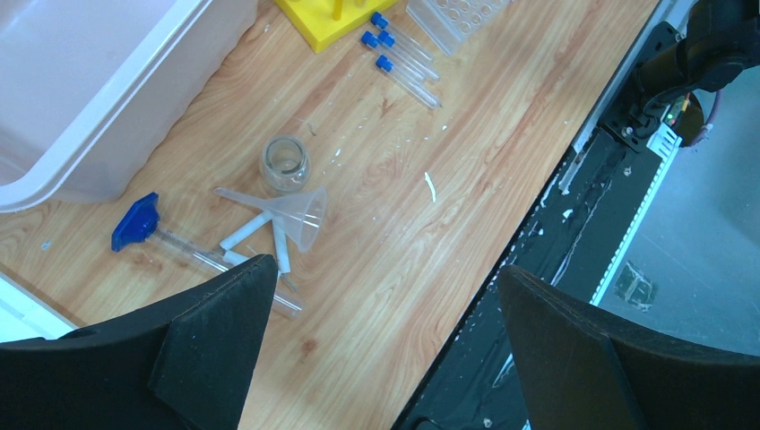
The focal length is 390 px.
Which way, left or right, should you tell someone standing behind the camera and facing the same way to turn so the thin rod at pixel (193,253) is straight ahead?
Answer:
left
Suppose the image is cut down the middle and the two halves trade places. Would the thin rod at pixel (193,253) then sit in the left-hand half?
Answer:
no
